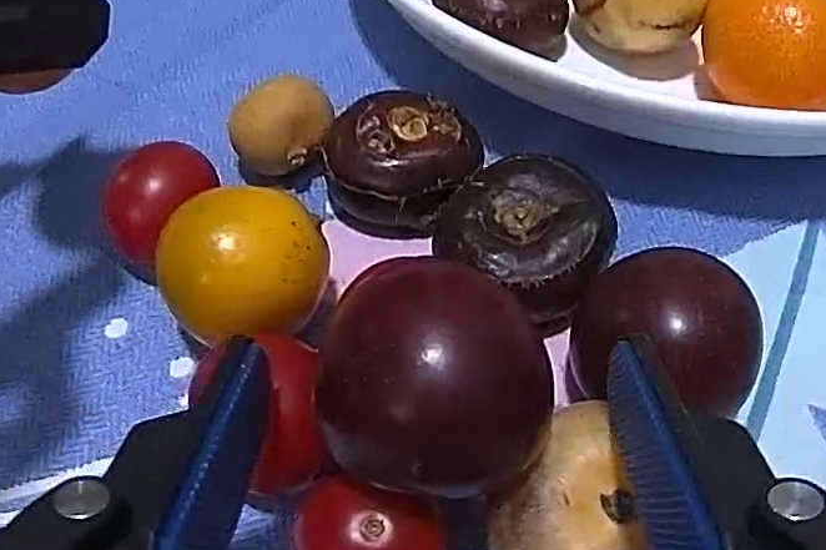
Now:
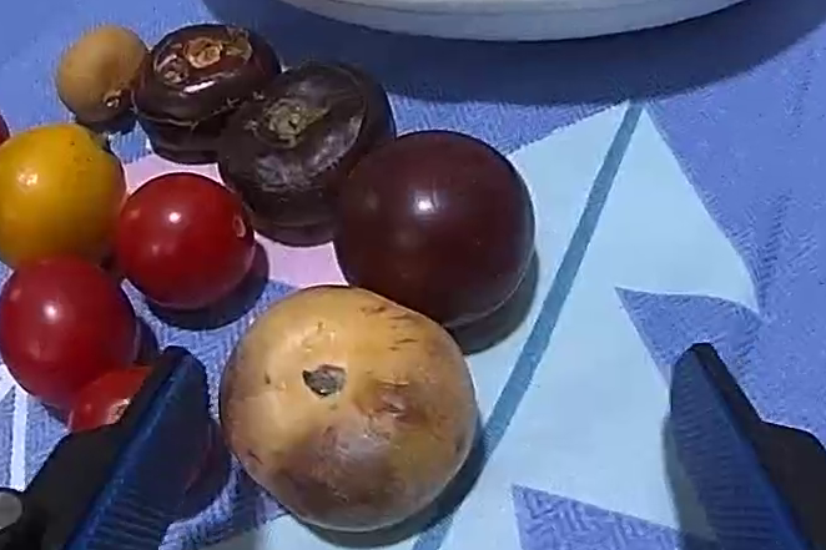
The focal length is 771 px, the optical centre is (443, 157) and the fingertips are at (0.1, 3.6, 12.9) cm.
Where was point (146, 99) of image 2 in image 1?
[343, 164]
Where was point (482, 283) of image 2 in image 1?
[724, 403]
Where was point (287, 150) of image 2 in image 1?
[519, 247]
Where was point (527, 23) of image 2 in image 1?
[722, 135]
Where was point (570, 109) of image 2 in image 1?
[757, 224]
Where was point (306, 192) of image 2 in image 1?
[540, 293]
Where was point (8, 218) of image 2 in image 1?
[200, 282]
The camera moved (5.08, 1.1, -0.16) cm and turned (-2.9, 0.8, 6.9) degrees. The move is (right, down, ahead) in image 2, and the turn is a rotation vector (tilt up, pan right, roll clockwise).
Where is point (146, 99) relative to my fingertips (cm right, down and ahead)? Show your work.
Same point in image 1: (343, 164)
Lens distortion: too large to triangulate
Estimated depth ≈ 19.2 cm
Right of the camera ≈ -7.8 cm
Down from the camera ≈ -1.5 cm
From the fingertips = (right, down, depth) − fingertips = (-7.8, -1.5, 19.2) − (0.1, 3.6, 12.9) = (-7.9, -5.1, 6.3) cm
Between the fingers? no
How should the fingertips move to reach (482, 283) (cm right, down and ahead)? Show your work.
Same point in image 1: (724, 403)
Lens distortion: too large to triangulate
Estimated depth ≈ 14.2 cm
Right of the camera = (x − centre x) × depth ÷ focal length = (482 − 443) × 14.2 ÷ 771 = 0.7 cm
Down from the camera = (y − centre y) × depth ÷ focal length = (283 − 157) × 14.2 ÷ 771 = 2.3 cm
From the fingertips = (right, down, depth) − fingertips = (0.7, 2.3, 14.2) − (0.1, 3.6, 12.9) = (0.6, -1.3, 1.3) cm
Between the fingers? no
